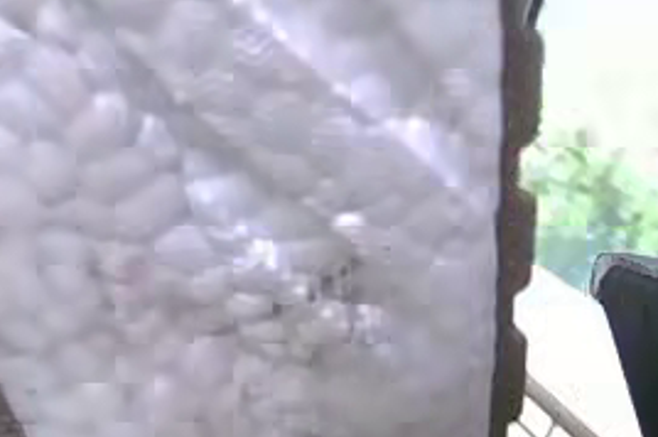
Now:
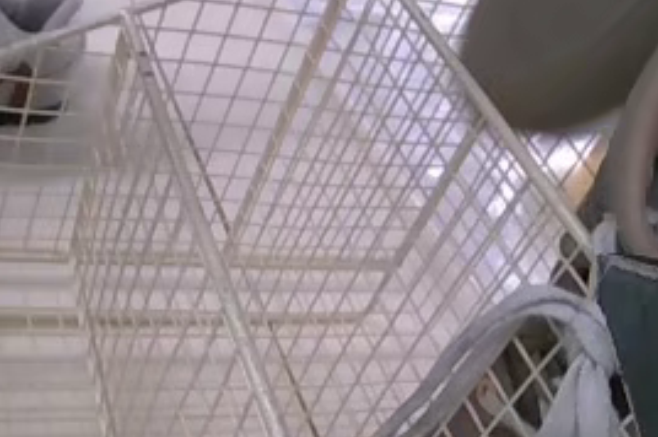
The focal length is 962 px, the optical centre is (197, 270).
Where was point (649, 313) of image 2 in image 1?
on the gripper
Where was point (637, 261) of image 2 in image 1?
on the gripper
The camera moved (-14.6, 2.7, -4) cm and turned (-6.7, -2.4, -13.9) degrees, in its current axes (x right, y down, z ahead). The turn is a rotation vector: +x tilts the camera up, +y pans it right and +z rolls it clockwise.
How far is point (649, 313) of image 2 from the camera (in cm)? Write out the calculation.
Same point in image 1: it moves with the camera, so can't triangulate
Depth: about 9.0 cm
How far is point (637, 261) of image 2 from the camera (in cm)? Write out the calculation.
Same point in image 1: it moves with the camera, so can't triangulate
Depth: about 9.7 cm
